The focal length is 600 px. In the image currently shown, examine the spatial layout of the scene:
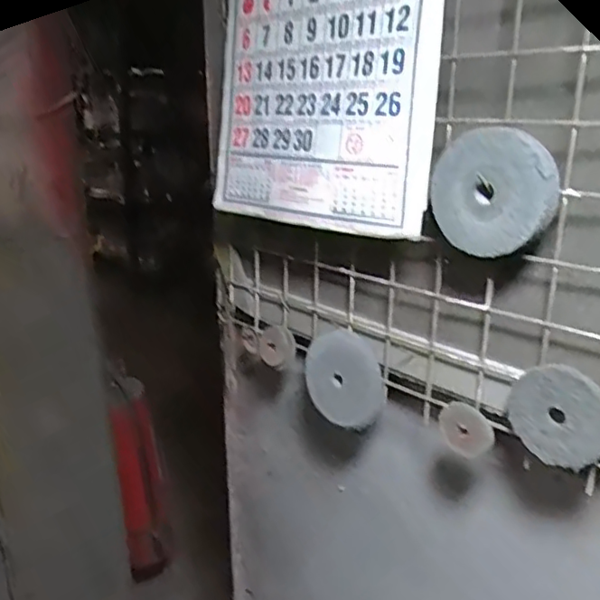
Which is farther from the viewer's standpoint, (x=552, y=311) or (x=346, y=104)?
(x=346, y=104)

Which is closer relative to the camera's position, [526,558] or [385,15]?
[385,15]

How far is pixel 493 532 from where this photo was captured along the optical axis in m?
0.671

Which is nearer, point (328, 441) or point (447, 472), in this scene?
point (447, 472)

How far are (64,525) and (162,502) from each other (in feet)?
0.933

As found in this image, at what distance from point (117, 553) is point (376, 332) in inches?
62.45

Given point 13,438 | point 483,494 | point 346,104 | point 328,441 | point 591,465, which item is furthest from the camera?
point 13,438

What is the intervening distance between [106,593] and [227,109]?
1.712m

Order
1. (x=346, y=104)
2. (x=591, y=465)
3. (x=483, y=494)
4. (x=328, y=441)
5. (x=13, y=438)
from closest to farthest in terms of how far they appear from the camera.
(x=591, y=465)
(x=346, y=104)
(x=483, y=494)
(x=328, y=441)
(x=13, y=438)

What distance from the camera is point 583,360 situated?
495 millimetres

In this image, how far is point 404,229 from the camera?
0.546 meters

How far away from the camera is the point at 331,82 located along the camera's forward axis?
0.570 metres

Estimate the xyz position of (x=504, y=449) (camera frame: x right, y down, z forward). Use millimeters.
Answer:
(209, 153, 609)

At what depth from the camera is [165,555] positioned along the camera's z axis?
180.8 centimetres

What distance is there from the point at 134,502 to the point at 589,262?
1.707m

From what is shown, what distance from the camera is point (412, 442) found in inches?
26.46

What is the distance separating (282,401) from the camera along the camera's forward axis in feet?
2.730

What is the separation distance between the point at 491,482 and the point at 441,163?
34.5 cm

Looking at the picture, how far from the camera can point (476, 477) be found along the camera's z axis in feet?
2.115

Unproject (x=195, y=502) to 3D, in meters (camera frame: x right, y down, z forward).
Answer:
(-0.327, 0.636, 1.869)

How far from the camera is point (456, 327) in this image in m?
0.576

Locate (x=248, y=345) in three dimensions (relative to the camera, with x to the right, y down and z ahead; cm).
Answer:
(-6.8, 6.0, 79.0)
